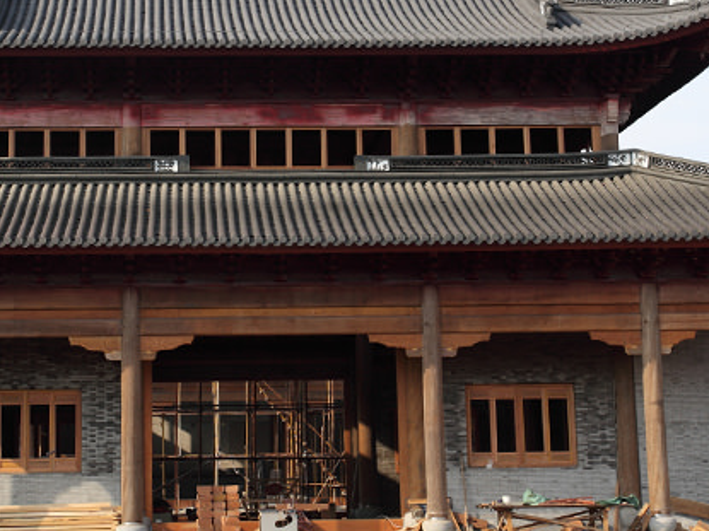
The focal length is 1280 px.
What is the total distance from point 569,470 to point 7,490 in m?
9.29

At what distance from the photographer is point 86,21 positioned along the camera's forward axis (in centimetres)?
2342

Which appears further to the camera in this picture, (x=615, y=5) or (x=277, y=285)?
(x=615, y=5)

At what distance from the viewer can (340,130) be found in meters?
23.0

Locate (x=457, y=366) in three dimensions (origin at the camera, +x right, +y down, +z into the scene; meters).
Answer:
(1.74, 1.72, 22.13)

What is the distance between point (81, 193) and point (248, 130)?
3455mm

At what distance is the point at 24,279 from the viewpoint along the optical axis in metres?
20.0

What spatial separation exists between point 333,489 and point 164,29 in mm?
10736

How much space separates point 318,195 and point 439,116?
3.19 meters

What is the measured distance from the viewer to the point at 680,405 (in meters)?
22.2

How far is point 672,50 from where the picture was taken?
74.5 feet

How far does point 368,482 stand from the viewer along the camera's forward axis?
23466mm

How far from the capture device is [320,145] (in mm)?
23084

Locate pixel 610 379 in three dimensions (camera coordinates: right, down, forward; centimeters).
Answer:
(435, 194, 2224)

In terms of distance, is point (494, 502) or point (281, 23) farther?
point (281, 23)

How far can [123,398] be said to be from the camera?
19907 millimetres

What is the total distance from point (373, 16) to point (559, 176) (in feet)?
16.2

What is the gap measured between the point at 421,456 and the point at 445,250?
3.67m

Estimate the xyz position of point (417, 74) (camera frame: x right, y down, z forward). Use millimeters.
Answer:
(1120, -3405, 22829)

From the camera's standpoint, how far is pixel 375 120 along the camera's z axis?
23000 millimetres
